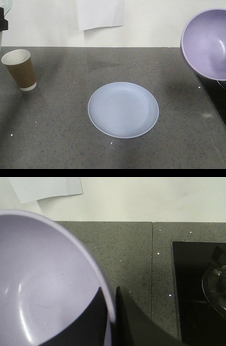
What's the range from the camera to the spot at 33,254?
Approximately 14.6 cm
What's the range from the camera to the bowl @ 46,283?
Approximately 15.5 cm
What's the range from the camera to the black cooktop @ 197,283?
Approximately 43.5 cm
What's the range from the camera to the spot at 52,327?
Approximately 15.4 cm
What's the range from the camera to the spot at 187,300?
Approximately 40.8 cm
